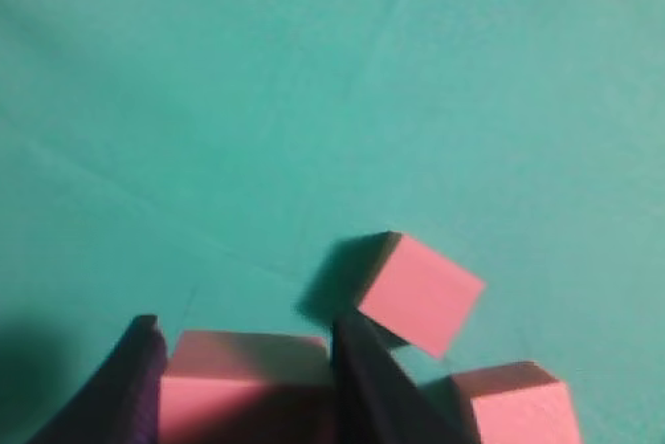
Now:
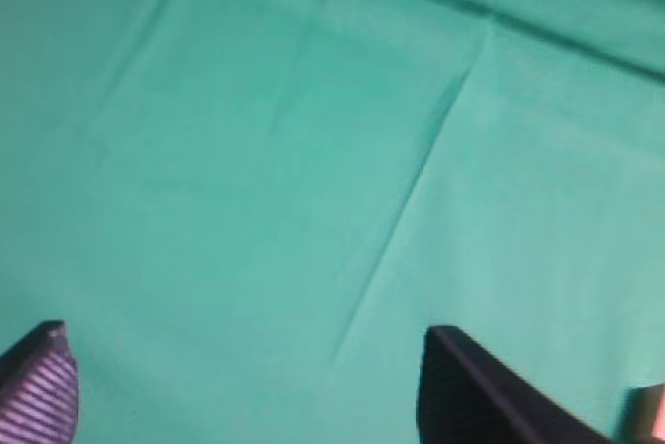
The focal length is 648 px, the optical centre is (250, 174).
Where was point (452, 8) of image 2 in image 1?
out of view
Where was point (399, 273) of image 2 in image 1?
out of view
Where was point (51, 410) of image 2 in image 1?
on the gripper
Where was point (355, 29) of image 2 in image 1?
out of view
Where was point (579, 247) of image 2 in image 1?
out of view
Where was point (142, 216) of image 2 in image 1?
out of view
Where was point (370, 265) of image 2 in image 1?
out of view
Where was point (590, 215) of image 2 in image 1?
out of view
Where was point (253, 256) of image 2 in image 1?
out of view
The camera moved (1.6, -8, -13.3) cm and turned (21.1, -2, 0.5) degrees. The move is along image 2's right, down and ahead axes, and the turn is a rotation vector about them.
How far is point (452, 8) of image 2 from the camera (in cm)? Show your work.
Same point in image 1: out of view, so can't triangulate
Depth ≈ 48.9 cm
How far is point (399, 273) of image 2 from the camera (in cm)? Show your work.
Same point in image 1: out of view, so can't triangulate
Depth ≈ 41.7 cm
